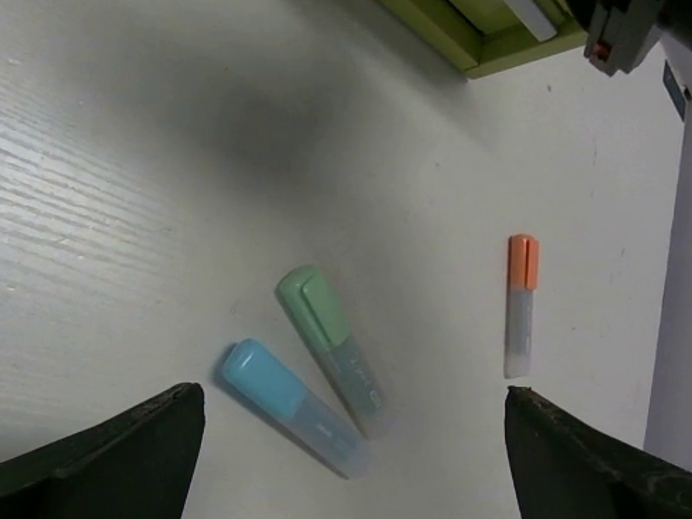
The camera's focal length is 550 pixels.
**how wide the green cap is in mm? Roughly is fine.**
27mm

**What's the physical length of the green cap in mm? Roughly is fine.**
47mm

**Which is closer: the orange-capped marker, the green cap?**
the green cap

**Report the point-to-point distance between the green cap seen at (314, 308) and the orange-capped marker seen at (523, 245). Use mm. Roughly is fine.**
229mm

